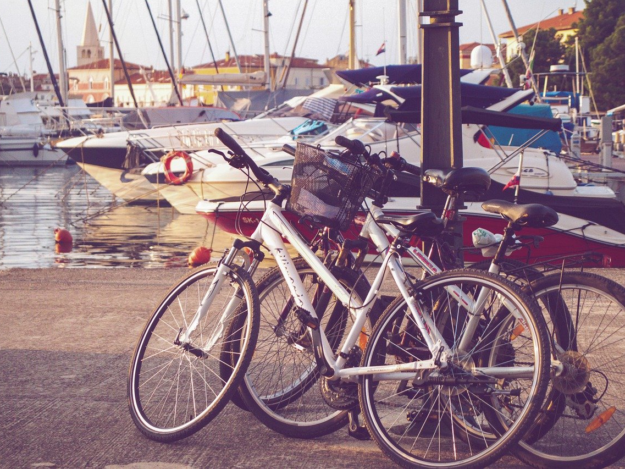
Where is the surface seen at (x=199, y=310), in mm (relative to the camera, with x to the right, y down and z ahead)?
(-494, 333, 3866)

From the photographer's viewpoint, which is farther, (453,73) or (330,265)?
(453,73)

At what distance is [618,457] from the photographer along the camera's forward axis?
311 centimetres

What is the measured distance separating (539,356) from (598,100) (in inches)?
2631

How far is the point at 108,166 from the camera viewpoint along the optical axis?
22.9 meters

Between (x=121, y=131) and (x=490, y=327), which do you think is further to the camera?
(x=121, y=131)

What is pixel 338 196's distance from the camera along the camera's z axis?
369 centimetres

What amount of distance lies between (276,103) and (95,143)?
26.9 ft

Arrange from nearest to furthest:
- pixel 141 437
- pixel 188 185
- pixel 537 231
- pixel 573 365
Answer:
pixel 573 365 < pixel 141 437 < pixel 537 231 < pixel 188 185

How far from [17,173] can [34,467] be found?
3700cm

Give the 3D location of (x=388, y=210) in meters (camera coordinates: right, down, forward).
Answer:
(0.94, -0.30, 10.82)

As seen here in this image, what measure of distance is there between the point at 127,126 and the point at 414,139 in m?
20.7

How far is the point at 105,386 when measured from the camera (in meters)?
4.68

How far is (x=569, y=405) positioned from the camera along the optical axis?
3.32 meters

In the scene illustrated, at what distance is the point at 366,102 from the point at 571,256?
32.1ft

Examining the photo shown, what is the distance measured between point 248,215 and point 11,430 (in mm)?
8498

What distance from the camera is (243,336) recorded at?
384 centimetres

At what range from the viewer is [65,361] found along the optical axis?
520 centimetres

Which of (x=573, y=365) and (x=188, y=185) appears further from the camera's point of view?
(x=188, y=185)

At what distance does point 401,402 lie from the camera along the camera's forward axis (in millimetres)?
3843

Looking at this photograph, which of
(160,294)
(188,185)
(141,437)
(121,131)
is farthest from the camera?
(121,131)

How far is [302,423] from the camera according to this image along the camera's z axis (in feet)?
12.6

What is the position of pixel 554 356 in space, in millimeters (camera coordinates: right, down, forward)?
(889, 448, 3234)
